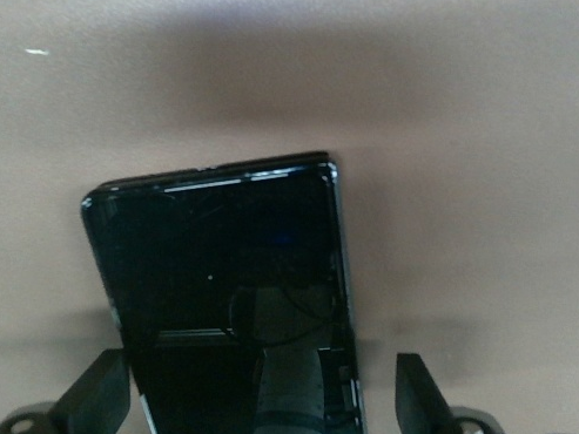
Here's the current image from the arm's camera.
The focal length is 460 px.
Prompt: What is the direct line distance between the phone at pixel (217,255) and point (331,372)? In millimeters, please.
Response: 54 millimeters

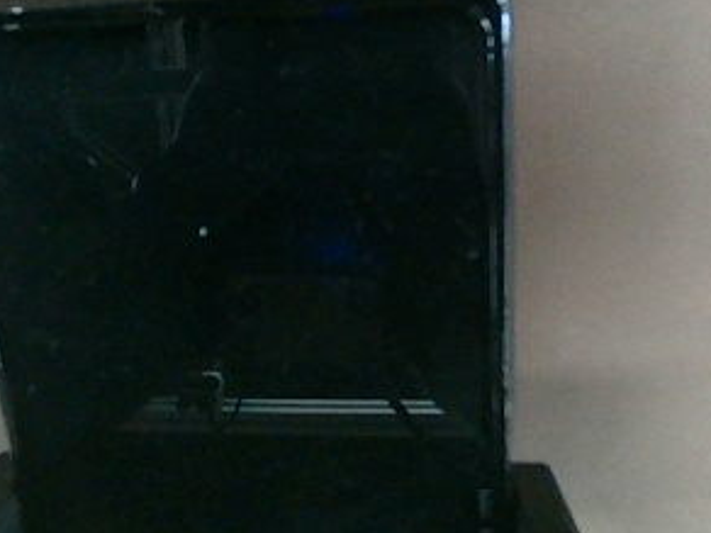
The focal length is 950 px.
Prompt: What is the direct line distance between the phone at pixel (230,293) and point (45,127)? In millimeters, please.
Response: 31 millimeters

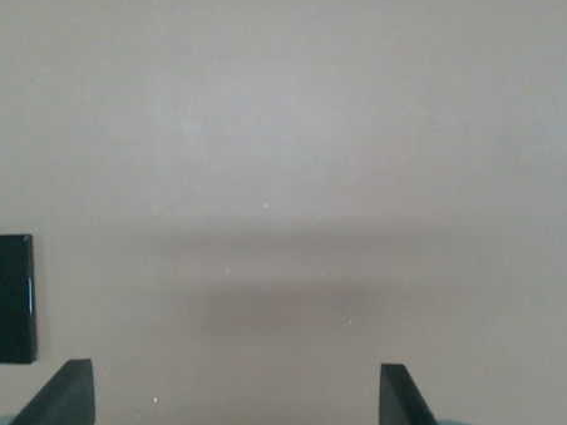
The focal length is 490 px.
Prompt: What is the direct line distance between point (543,280) and the phone at pixel (1,299)? In millimeters, please.
Response: 666 millimeters

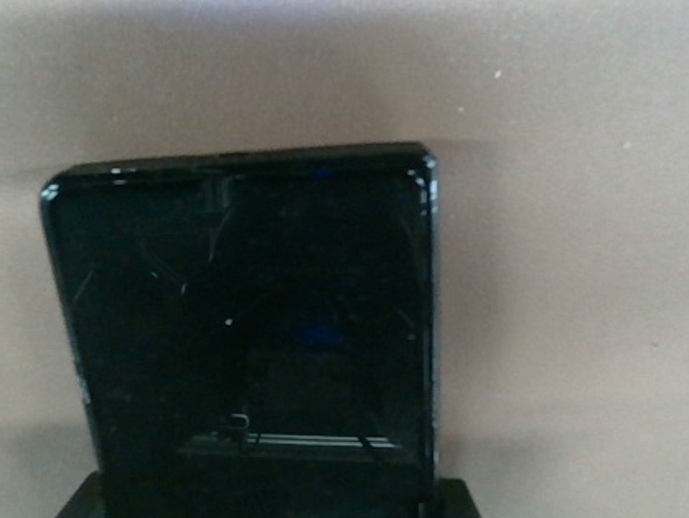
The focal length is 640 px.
Prompt: What is the direct line distance between point (231,99) and the black phone at pixel (248,348)? In millimeters, please.
Response: 47 millimeters

